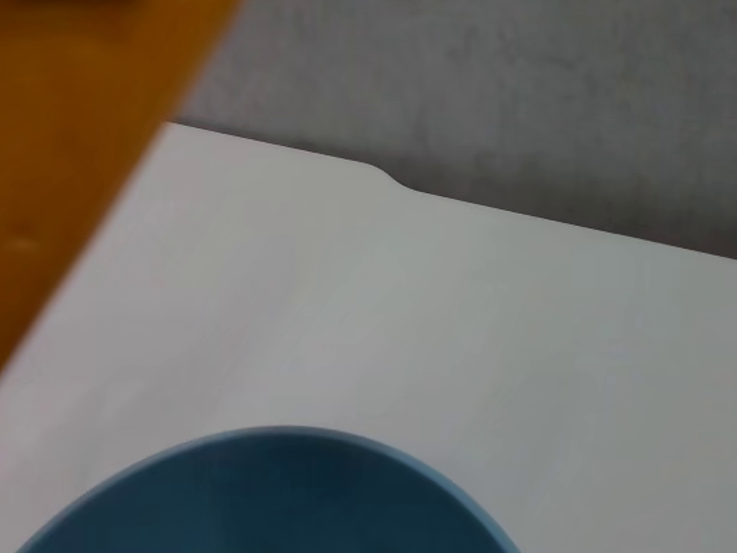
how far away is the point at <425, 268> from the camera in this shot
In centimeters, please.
53.8 centimetres.
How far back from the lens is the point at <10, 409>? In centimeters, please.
Maybe 44.6 centimetres.
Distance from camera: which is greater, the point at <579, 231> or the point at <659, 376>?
It's the point at <579, 231>.
